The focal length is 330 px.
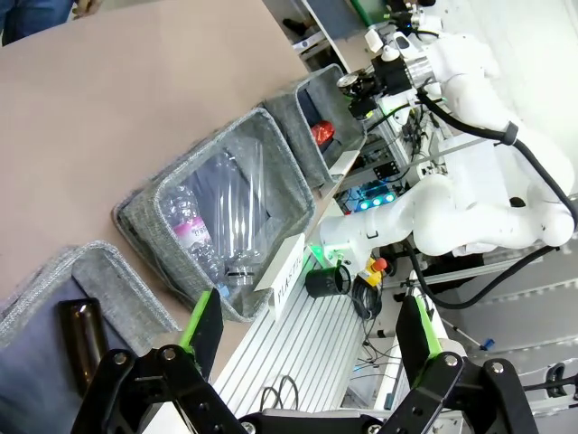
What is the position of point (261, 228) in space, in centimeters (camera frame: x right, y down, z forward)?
(-5.0, 1.2, 59.9)

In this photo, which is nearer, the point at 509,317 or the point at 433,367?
the point at 433,367

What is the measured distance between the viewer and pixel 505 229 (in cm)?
65.3

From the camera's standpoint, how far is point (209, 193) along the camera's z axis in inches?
20.83

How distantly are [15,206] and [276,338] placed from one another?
630 mm

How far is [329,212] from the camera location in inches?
40.32

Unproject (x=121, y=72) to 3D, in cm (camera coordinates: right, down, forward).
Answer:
(-27.0, -24.0, 44.2)

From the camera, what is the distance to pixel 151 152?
0.465 meters

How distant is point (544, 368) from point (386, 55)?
4.693 ft

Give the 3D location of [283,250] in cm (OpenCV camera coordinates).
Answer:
(-1.0, 4.7, 54.6)

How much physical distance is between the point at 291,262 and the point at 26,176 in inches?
16.36

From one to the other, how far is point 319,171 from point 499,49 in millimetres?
2521

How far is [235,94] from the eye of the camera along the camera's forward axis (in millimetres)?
637

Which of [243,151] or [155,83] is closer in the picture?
[155,83]

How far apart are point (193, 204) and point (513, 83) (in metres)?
2.853

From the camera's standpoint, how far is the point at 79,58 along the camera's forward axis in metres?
0.386

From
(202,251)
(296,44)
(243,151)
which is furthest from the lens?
(296,44)

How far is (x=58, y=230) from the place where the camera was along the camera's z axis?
1.104ft

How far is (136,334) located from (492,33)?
297.2 centimetres

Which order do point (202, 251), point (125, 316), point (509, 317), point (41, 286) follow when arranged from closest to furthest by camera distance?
point (41, 286) < point (125, 316) < point (202, 251) < point (509, 317)

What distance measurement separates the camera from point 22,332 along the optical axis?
10.60 inches

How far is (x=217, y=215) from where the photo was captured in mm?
529

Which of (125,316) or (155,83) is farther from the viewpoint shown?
(155,83)
